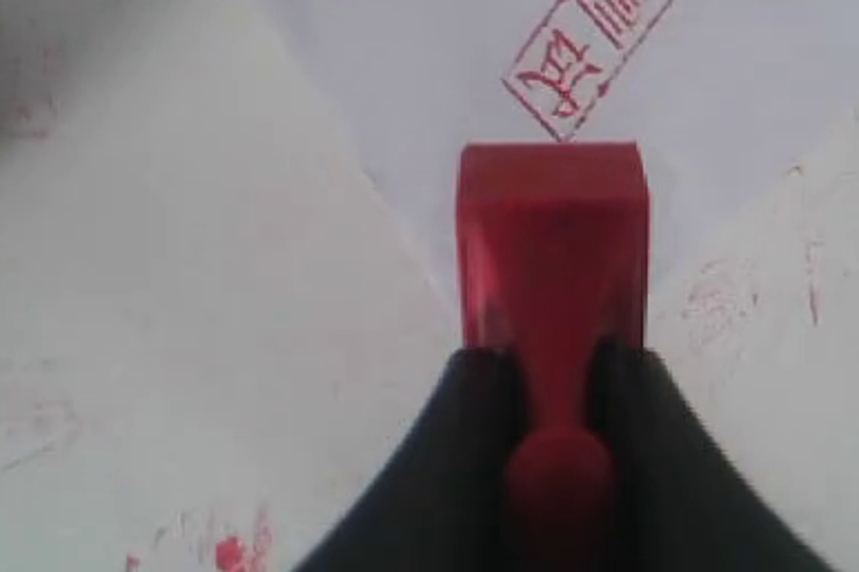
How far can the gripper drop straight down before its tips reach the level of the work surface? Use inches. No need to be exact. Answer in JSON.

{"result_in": 3}

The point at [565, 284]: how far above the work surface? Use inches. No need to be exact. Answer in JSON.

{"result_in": 3}

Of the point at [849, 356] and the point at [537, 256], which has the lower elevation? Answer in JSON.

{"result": "point at [849, 356]"}

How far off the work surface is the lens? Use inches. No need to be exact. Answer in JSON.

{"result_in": 7}

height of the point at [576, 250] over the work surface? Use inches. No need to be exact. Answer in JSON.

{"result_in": 3}

